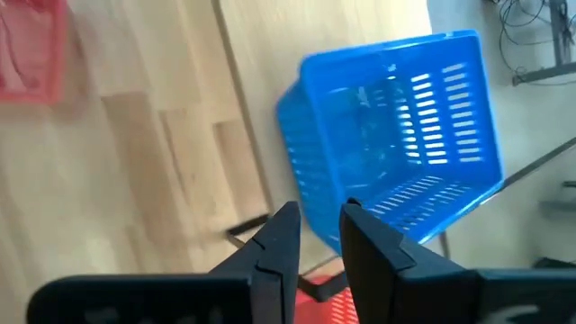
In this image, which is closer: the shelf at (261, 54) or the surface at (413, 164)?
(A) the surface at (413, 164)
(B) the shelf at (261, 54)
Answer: B
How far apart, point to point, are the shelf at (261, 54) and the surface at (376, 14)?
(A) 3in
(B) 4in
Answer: B
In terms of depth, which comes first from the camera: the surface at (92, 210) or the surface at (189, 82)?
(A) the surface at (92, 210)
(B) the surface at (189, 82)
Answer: A
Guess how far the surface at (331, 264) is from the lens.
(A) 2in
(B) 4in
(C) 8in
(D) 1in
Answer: C
